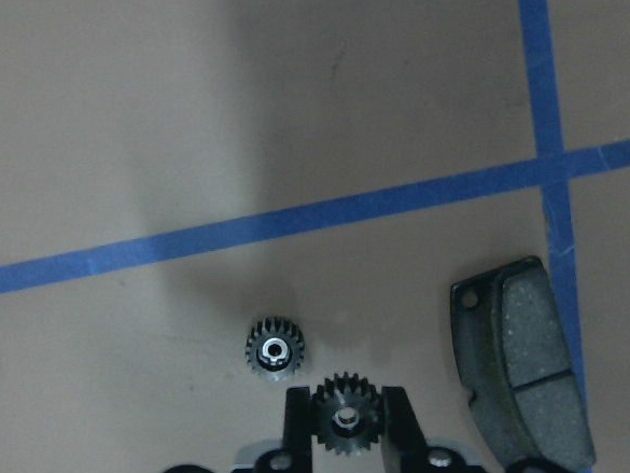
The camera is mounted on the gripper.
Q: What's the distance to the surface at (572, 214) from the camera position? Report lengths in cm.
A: Roughly 18.7 centimeters.
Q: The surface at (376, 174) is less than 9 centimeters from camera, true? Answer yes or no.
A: No.
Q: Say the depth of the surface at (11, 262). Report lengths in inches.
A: The depth is 7.0 inches.
